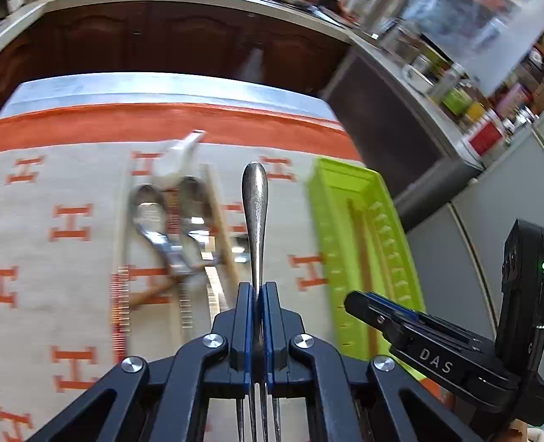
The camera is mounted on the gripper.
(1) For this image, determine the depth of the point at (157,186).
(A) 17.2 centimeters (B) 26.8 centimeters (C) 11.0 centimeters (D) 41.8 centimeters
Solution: (B)
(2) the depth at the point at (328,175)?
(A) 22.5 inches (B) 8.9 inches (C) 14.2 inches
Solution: (C)
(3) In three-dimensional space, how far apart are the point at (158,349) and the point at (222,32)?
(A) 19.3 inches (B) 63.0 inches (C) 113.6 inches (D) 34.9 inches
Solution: (D)
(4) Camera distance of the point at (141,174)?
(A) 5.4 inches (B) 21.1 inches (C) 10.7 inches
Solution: (C)
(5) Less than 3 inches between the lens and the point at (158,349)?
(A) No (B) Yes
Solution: (A)
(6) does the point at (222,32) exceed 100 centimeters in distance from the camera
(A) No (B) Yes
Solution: (A)
